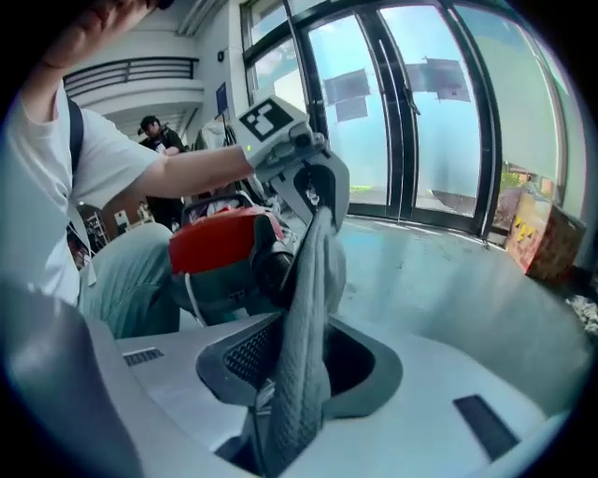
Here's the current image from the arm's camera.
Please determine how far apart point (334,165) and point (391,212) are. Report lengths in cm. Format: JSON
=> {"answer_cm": 133.1}
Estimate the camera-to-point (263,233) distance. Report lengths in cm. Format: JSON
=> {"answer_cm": 17.7}
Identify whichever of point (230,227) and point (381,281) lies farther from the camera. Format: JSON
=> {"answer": "point (381,281)"}
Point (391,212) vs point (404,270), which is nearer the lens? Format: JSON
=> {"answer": "point (404,270)"}
